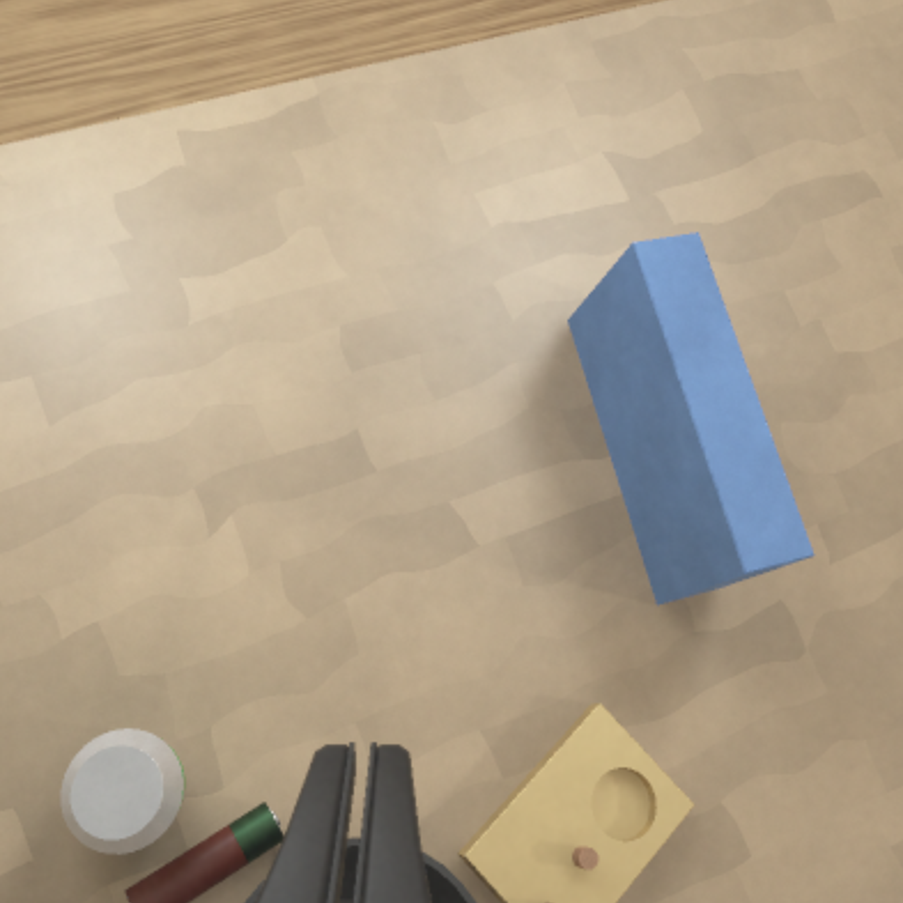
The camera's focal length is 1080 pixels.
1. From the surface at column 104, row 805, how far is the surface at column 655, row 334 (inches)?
11.8
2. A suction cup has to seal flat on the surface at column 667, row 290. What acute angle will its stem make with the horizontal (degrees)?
90
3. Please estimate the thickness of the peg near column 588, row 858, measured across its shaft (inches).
0.4
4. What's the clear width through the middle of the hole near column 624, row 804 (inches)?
1.3
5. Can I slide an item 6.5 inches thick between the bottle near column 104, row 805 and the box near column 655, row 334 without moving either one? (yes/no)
yes
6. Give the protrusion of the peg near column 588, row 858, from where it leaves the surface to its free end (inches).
0.4
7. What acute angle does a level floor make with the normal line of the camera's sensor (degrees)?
70
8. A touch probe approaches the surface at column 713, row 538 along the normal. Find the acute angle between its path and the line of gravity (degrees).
90
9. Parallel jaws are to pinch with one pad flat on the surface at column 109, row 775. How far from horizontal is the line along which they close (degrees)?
90
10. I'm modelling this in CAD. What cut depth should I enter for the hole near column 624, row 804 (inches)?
0.3
